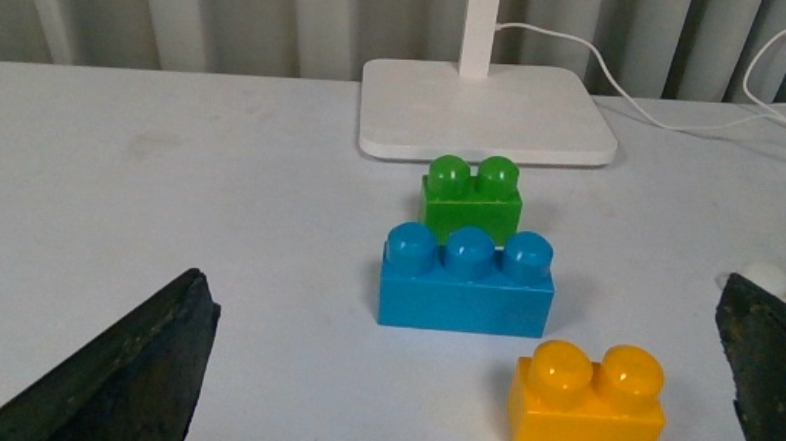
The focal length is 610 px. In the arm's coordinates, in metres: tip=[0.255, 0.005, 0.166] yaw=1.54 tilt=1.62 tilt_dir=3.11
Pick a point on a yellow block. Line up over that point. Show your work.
Yellow block: pixel (587, 405)
Spot straight below the gripper: below the image
Gap right in the image ~ 0.077 m
Gap up in the image ~ 0.112 m
Image right, in the arm's axes = (cos(yaw), sin(yaw)) = (cos(1.54), sin(1.54)) = (0.031, 1.000)
Image up, in the arm's axes = (-sin(yaw), cos(yaw)) = (-1.000, 0.031)
Move = gap right * image right + gap up * image up = 0.077 * (0.031, 1.000) + 0.112 * (-1.000, 0.031) = (-0.110, 0.080) m
New position = tip + move = (0.255, 0.005) + (-0.110, 0.080) = (0.145, 0.085) m
Length of the move = sqrt((-0.110)**2 + 0.080**2) = 0.136 m
Lined up before moving (within 0.02 m)? 0.136 >= 0.02, so no
